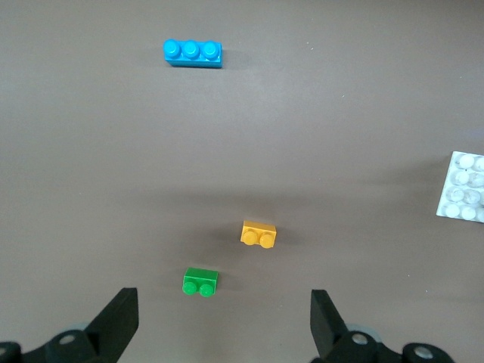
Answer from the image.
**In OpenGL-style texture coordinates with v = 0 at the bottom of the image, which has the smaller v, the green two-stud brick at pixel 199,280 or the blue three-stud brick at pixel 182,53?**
the green two-stud brick

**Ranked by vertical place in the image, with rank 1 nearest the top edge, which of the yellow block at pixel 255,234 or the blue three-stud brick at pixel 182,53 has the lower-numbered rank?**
the blue three-stud brick

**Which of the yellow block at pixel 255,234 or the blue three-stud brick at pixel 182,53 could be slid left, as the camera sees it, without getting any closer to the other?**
the blue three-stud brick

